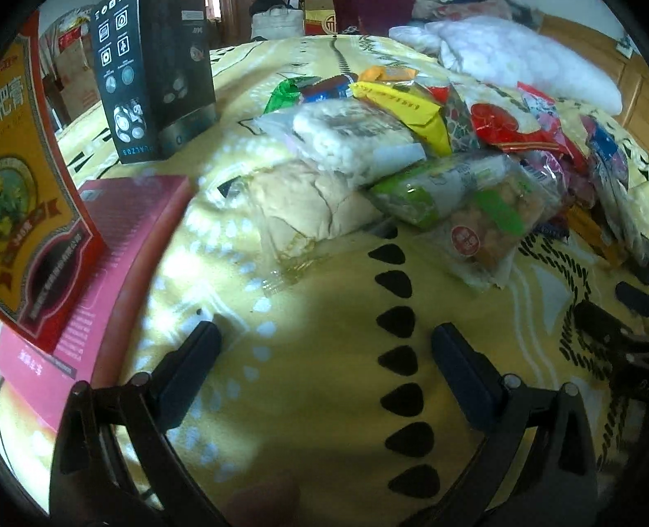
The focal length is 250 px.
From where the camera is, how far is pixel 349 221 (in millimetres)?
120

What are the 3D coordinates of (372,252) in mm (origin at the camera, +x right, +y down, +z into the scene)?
(22, -5, 117)

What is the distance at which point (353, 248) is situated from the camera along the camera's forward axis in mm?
117

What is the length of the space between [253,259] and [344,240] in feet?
0.141

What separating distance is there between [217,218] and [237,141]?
86mm

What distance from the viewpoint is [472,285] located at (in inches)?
4.15

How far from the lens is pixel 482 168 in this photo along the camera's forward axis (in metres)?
0.110

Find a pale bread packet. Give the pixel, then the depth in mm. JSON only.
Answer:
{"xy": [309, 202], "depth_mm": 122}

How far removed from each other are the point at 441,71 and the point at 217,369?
64.8 cm

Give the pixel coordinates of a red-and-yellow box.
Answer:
[34,202]

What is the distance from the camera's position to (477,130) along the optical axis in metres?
0.121

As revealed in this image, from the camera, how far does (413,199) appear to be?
11.1 cm

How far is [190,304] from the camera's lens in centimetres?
10.0

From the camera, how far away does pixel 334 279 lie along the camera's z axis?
0.108 meters

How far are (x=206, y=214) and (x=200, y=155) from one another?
7.4 cm

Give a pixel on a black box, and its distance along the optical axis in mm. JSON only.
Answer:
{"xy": [157, 75], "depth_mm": 115}

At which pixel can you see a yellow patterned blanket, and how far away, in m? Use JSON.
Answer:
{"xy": [326, 407], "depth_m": 0.077}

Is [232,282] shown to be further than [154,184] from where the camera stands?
No

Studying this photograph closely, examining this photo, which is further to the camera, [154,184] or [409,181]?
[154,184]

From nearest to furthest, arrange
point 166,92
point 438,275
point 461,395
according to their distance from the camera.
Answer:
point 461,395 → point 438,275 → point 166,92

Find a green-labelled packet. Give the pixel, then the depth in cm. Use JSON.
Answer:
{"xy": [466, 190], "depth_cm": 10.9}

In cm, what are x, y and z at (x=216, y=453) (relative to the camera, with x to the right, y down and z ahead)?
(-3.8, 6.7, 6.4)

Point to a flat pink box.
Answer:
(100, 268)
